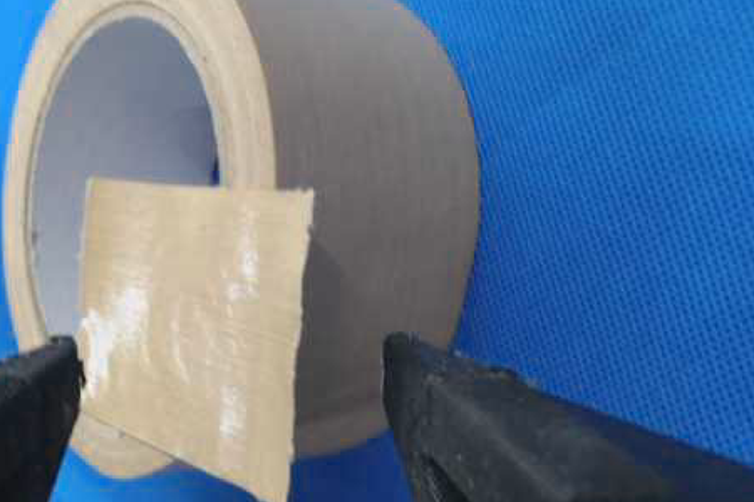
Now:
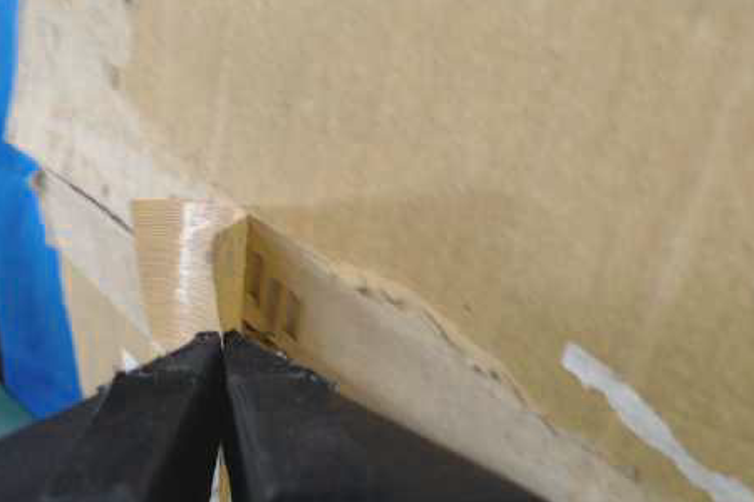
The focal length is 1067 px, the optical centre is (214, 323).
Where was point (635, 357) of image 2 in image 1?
out of view
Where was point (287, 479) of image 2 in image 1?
on the gripper
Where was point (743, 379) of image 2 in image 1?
out of view
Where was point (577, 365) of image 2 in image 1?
out of view
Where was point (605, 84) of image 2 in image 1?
out of view
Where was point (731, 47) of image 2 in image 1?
out of view
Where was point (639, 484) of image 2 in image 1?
out of view
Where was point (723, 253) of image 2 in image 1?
out of view
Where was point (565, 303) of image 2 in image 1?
out of view
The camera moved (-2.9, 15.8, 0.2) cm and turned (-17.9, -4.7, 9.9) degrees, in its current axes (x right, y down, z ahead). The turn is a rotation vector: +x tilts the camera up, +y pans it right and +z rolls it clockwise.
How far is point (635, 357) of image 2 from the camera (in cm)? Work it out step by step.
Match in image 1: out of view, so can't triangulate
Depth ≈ 11.4 cm
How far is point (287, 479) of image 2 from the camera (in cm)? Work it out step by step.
Match in image 1: it moves with the camera, so can't triangulate
Depth ≈ 8.1 cm
